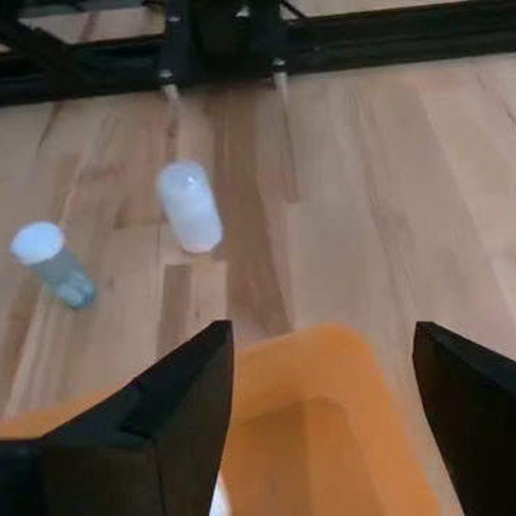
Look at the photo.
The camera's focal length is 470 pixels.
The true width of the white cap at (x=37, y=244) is 1 in.
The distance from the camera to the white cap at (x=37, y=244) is 11 in.
